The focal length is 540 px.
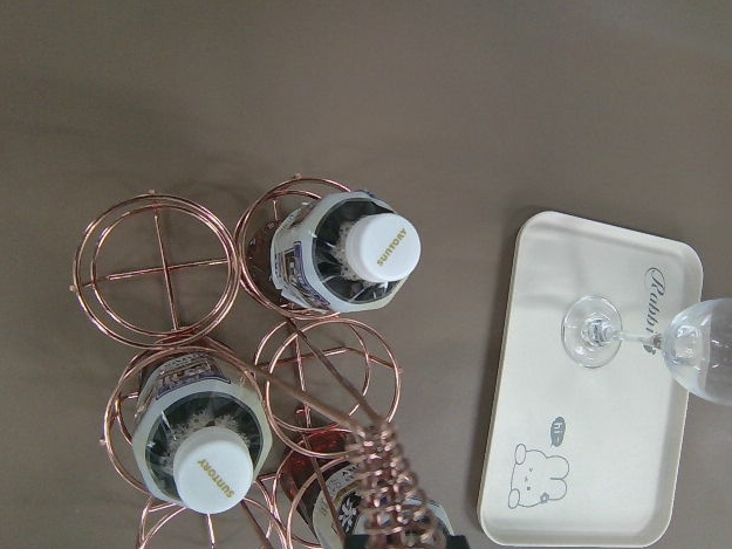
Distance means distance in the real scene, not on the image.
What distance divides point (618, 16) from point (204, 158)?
431 millimetres

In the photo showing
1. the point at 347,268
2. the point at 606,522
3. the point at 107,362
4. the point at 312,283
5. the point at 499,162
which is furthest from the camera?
the point at 606,522

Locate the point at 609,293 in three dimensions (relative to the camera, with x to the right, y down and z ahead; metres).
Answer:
(0.240, 0.019, 0.537)

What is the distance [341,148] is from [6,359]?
29.4 centimetres

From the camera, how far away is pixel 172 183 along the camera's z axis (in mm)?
415

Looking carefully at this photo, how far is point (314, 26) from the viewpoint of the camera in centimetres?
44.8

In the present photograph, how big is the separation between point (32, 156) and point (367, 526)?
35.2 centimetres

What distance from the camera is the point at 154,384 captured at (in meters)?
0.32

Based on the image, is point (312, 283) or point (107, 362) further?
point (107, 362)

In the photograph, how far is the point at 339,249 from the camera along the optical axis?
0.26m

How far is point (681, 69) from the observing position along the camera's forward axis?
0.57m

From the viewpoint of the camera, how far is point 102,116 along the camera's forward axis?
0.40m

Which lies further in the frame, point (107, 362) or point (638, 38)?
point (638, 38)

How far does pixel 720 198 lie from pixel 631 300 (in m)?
0.16

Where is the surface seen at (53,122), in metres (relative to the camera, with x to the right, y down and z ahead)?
(-0.224, -0.109, 0.390)

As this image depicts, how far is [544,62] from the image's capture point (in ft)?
1.69

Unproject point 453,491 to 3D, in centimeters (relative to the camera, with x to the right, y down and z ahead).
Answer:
(7.8, 19.4, 48.5)

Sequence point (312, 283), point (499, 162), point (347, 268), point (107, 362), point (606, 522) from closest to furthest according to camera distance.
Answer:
point (347, 268), point (312, 283), point (107, 362), point (499, 162), point (606, 522)

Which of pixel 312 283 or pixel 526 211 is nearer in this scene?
pixel 312 283

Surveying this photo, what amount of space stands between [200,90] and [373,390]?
278 millimetres

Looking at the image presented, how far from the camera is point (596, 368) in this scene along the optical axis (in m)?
0.53

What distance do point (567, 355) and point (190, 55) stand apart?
16.63 inches

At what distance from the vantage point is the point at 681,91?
0.57m
